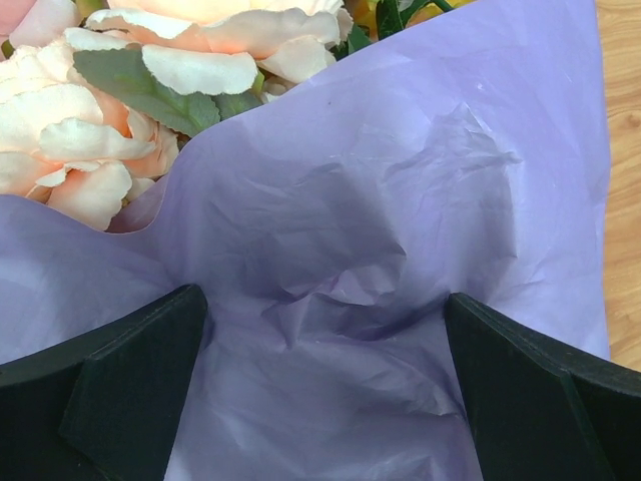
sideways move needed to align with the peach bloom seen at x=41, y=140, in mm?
Just about 71 millimeters left.
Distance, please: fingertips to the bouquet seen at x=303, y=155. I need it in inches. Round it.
2 inches.
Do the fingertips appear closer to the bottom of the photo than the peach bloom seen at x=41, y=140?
Yes.
